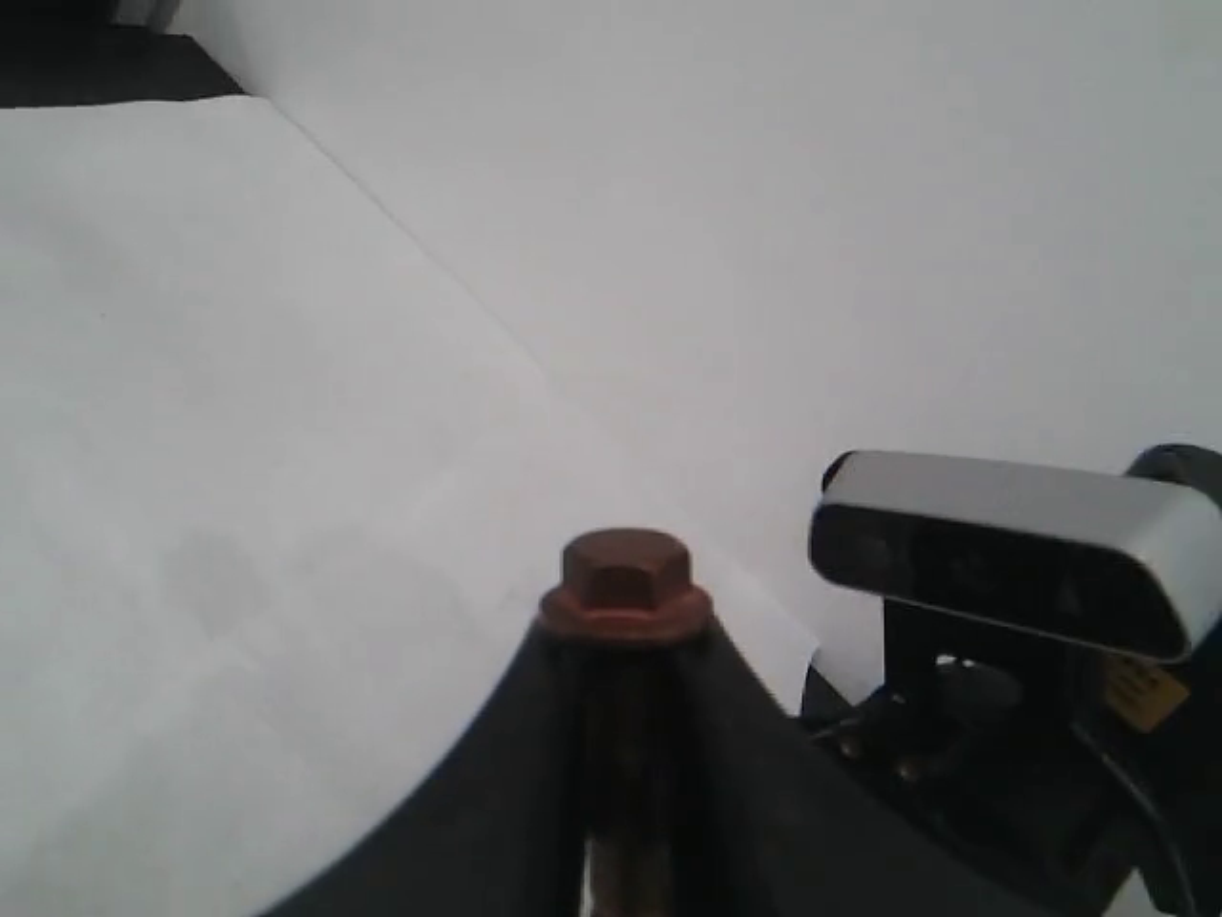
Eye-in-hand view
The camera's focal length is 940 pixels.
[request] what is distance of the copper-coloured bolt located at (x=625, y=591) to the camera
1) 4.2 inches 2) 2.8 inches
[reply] 1
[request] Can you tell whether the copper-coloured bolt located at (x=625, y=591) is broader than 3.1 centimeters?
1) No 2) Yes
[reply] 1
